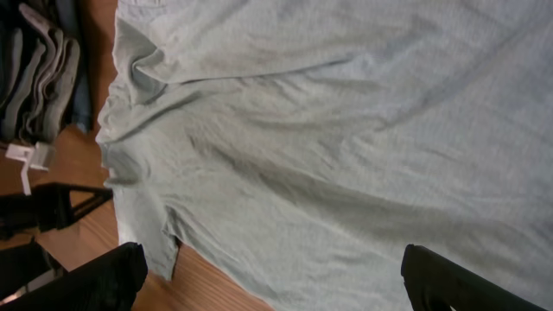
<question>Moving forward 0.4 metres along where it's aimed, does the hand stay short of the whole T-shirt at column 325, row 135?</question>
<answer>no</answer>
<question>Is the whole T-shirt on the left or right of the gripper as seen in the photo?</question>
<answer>right</answer>
